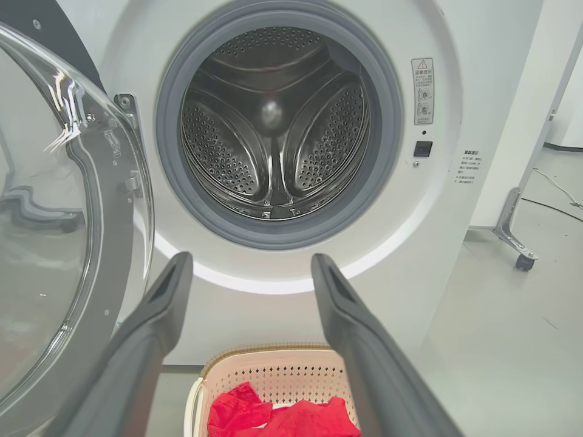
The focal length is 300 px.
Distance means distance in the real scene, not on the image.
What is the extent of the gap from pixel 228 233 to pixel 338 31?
299 millimetres

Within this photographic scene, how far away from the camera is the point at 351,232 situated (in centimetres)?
46.3

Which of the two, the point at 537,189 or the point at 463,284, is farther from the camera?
the point at 537,189

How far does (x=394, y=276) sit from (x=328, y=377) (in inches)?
7.77

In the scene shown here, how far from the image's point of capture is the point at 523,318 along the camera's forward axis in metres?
0.810

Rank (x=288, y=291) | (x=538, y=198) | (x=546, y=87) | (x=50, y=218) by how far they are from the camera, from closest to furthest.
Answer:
(x=50, y=218) → (x=288, y=291) → (x=546, y=87) → (x=538, y=198)

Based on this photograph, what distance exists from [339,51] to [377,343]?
37.8 cm

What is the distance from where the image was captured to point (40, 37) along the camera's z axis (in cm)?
20.5

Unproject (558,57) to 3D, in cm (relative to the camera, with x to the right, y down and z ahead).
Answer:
(74.3, -45.0, 86.0)

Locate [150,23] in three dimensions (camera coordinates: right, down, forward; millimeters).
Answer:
(-159, -222, 312)

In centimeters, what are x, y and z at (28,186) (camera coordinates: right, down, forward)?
(-20.5, -2.5, 20.6)

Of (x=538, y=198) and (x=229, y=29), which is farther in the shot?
(x=538, y=198)

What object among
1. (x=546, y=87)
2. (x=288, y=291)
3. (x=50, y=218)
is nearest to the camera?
(x=50, y=218)

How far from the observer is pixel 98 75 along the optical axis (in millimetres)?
283

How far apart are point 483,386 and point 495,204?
68.9 cm

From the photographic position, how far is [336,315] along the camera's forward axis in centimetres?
7.6

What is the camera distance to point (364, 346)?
0.067 metres

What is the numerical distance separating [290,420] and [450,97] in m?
0.474

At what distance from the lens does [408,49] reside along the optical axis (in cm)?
35.1

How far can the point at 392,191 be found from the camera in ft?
1.431

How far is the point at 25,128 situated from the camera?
19.3 centimetres

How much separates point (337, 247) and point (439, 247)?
14.7cm

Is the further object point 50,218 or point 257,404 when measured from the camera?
point 257,404
